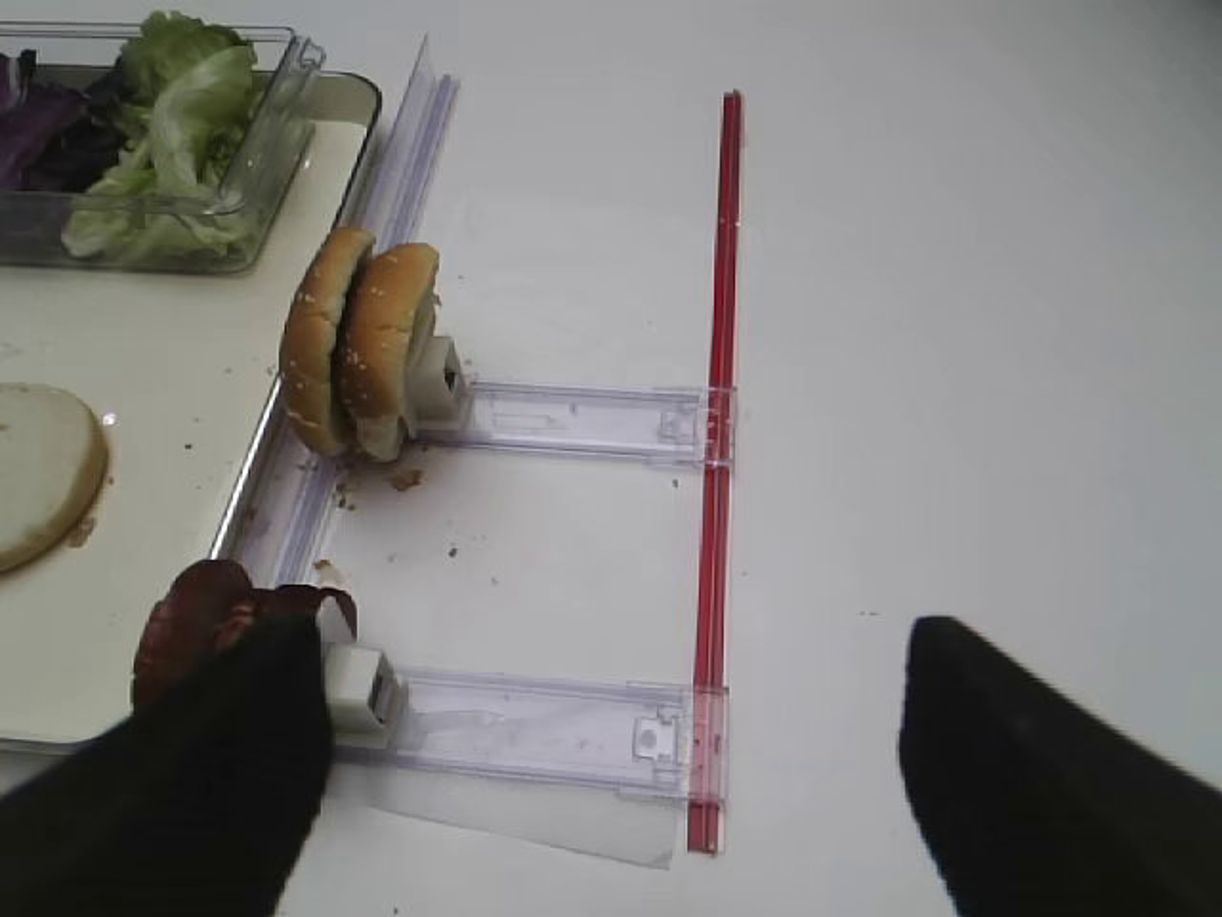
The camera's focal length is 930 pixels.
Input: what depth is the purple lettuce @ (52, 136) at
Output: 47.5 cm
